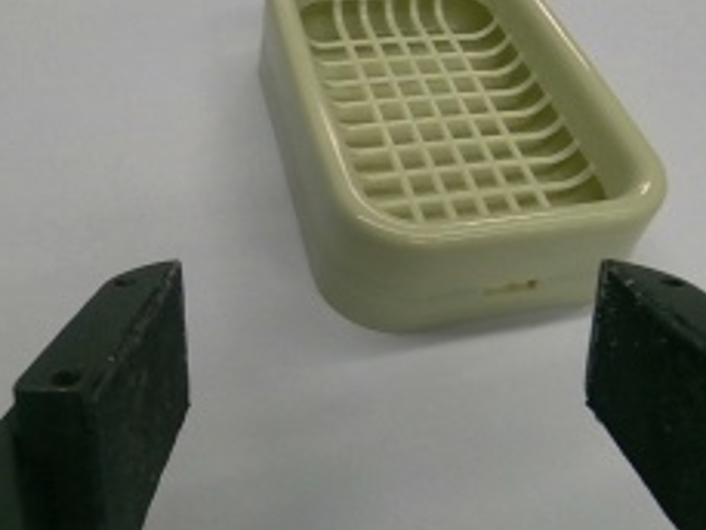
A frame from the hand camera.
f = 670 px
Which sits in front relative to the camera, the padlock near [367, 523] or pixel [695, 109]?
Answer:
no padlock in this image
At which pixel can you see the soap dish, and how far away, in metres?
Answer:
[457, 130], 0.192 m
